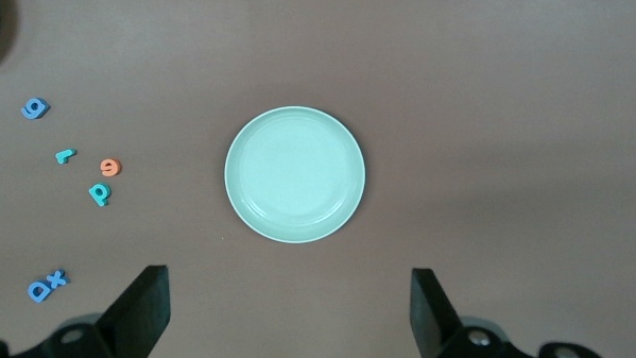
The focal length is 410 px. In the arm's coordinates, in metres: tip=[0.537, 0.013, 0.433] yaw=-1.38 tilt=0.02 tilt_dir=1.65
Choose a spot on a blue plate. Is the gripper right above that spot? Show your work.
Blue plate: at (295, 168)
Spot straight below the gripper: (316, 135)
Offset right in the picture ≈ -0.031 m
Offset up in the picture ≈ -0.048 m
Picture right, in the arm's axes = (cos(yaw), sin(yaw)) = (cos(-1.38), sin(-1.38)) = (0.190, -0.982)
Picture up, in the arm's axes = (-sin(yaw), cos(yaw)) = (0.982, 0.190)
Move = offset right · picture right + offset up · picture up = -0.031 · (0.190, -0.982) + (-0.048) · (0.982, 0.190) = (-0.053, 0.021) m
Target = tip + move = (0.537, 0.013) + (-0.053, 0.021) = (0.484, 0.034) m
Length of the move = √((-0.053)² + 0.021²) = 0.057 m
Lined up (within 0.02 m)? 0.057 ≥ 0.02, so no
